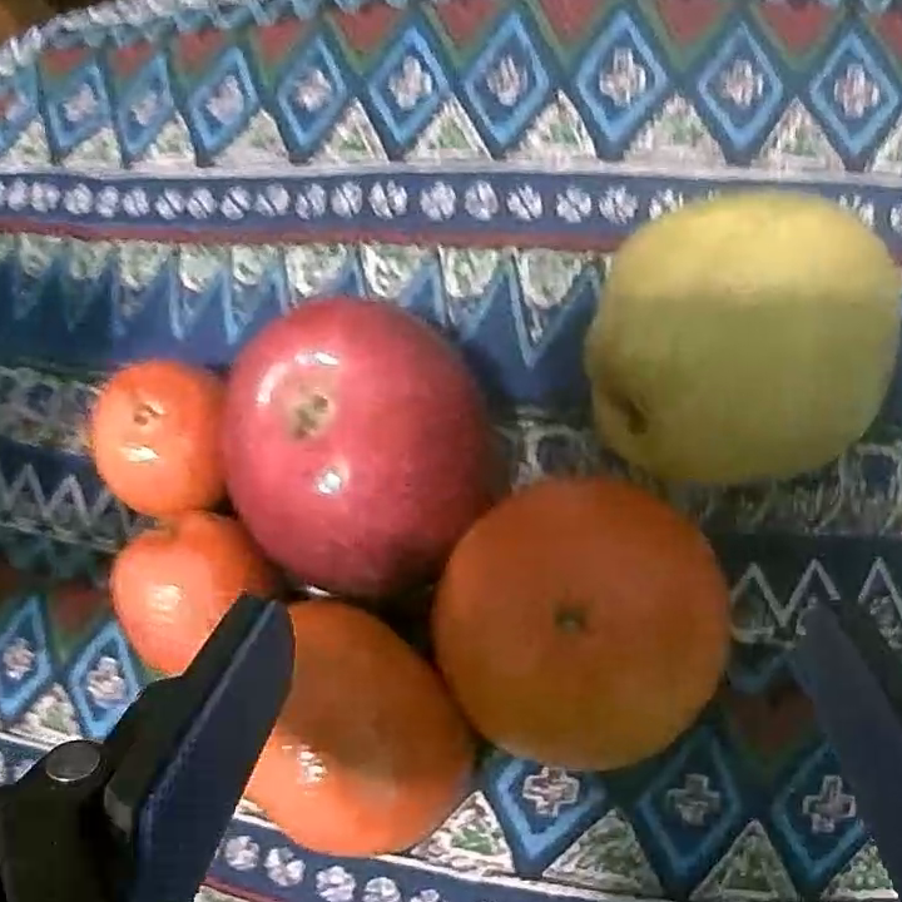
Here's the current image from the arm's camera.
In the photo, is the largest located at 578,619 further right or further left than the yellow-green apple located at 747,335?
Answer: left
The red apple located at 358,442 stays where it is. Does the largest located at 578,619 need to move up or down in the image to get there?
Answer: up
Is the width of the yellow-green apple located at 747,335 too great for fingers that open to 4.3 centimeters? Reply YES or NO.
Answer: YES
To reach the yellow-green apple located at 747,335 in this image, which way should the largest located at 578,619 go vertically?
Answer: up
